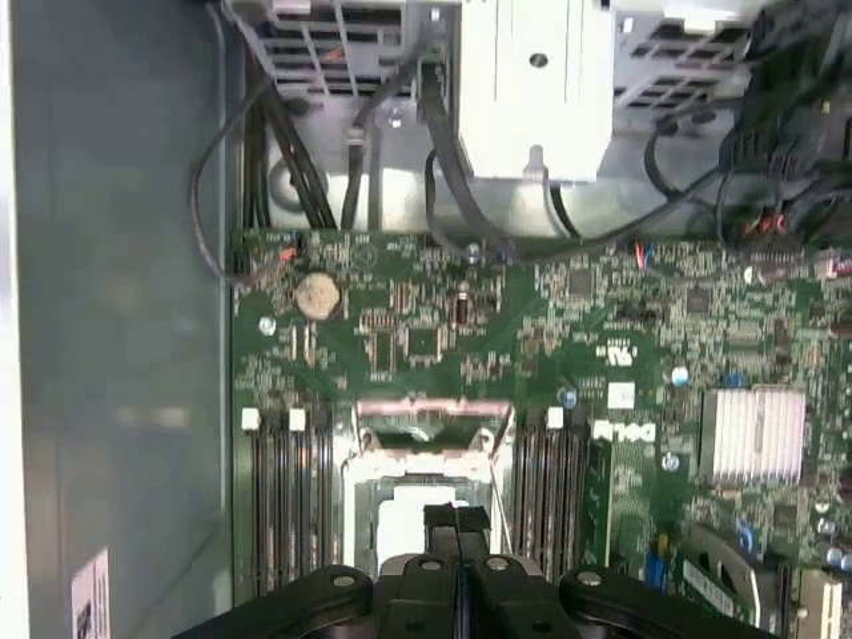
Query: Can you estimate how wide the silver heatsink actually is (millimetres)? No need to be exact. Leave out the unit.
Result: 49
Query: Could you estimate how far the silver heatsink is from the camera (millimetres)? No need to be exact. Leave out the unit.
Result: 252
